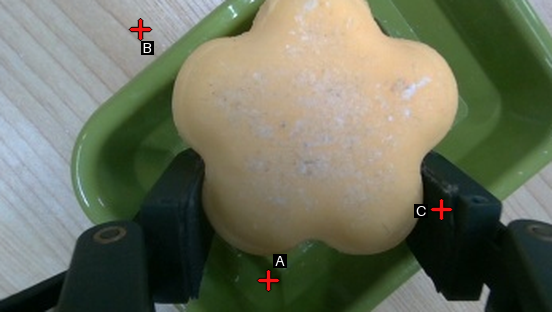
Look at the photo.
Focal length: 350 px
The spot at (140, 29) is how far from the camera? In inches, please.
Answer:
4.7
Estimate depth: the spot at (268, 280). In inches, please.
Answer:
4.9
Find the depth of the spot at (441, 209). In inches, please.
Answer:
2.8
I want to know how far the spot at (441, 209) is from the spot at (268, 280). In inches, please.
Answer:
2.9
